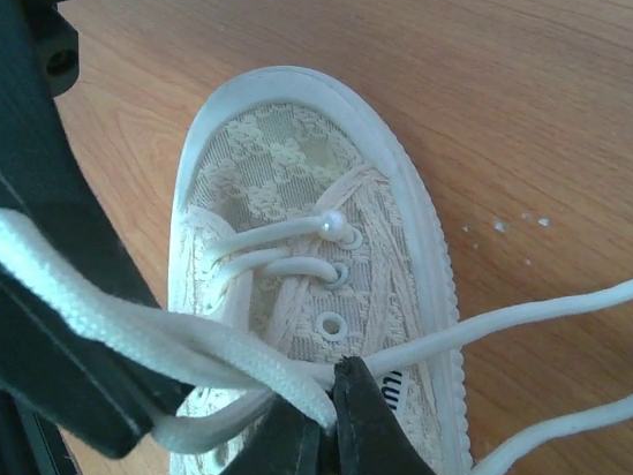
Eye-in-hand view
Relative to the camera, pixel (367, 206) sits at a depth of 17cm.
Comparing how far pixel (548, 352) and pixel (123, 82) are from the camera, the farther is pixel (123, 82).
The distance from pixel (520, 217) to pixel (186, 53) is 24cm.
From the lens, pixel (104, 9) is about 37cm away.
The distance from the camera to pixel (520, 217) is 17cm.
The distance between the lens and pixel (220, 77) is 28cm.
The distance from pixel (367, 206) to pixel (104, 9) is 33cm.
